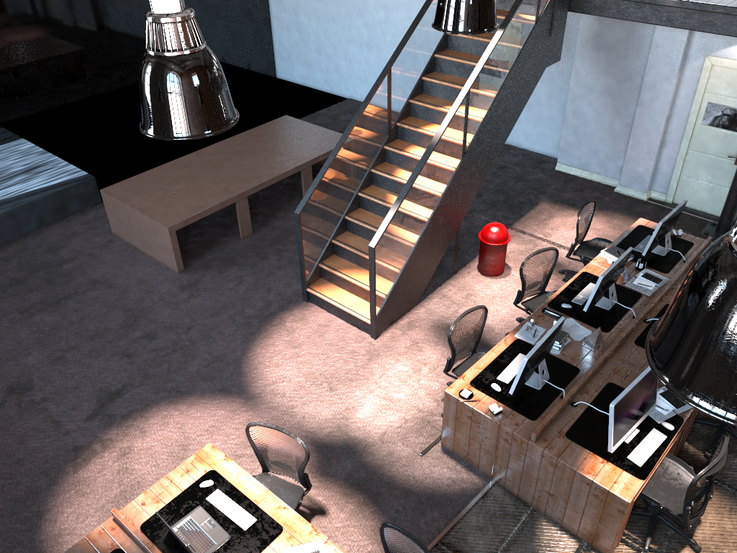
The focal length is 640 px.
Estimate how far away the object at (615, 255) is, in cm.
745.0
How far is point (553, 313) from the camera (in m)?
6.595
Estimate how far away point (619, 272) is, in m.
7.107
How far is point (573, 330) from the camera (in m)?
6.417
